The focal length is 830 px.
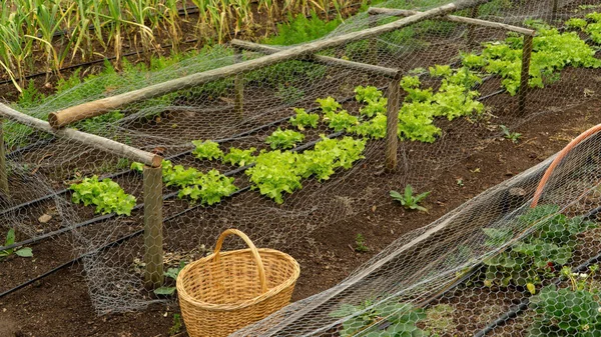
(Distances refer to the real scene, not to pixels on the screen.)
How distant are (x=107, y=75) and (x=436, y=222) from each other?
120 inches

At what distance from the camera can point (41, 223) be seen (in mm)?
5387

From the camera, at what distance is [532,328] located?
3.89m

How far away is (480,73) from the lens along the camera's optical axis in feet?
25.8

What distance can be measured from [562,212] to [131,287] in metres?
2.57

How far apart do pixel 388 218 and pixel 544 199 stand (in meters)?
1.19

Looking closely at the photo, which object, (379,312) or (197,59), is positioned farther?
(197,59)

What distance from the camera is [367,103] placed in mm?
7289

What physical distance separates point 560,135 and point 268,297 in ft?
12.4

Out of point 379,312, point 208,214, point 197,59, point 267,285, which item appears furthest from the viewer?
point 197,59

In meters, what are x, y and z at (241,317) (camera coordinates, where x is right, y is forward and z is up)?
(-0.29, 4.08, -0.74)

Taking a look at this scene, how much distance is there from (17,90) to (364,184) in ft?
10.5

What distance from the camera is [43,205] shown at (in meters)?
5.55

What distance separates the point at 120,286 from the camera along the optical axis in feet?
15.6

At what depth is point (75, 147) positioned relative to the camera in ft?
19.7

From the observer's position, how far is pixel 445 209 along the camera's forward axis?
228 inches

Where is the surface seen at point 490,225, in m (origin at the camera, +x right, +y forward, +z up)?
(1.08, 4.69, -0.32)

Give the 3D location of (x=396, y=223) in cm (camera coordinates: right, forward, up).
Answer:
(65, 559, -37)

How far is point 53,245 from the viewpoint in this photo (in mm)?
5176

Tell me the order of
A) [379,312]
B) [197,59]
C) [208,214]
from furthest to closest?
[197,59] > [208,214] > [379,312]

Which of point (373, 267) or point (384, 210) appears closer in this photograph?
point (373, 267)

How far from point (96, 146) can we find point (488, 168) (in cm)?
317

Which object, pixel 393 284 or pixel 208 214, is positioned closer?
pixel 393 284
